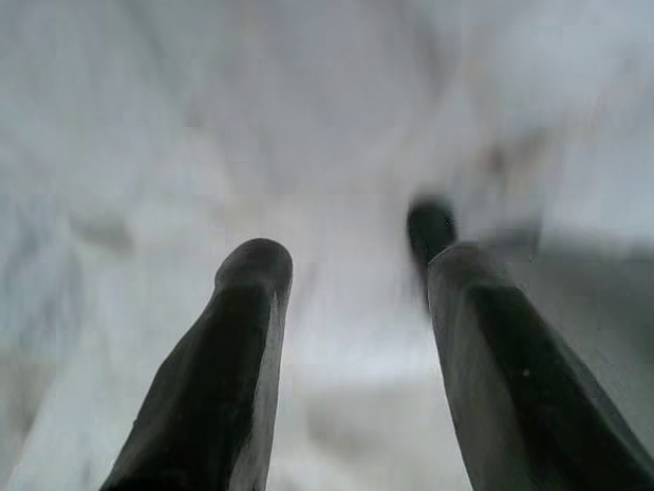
Prompt: Is distance camera to point 318,194 smaller than 1300 millimetres?
Response: yep

Prompt: Is distance camera to point 54,272 smaller than 470 millimetres?
Response: nope

Prompt: Is distance camera to point 208,236 smaller than 330 millimetres?
Response: nope

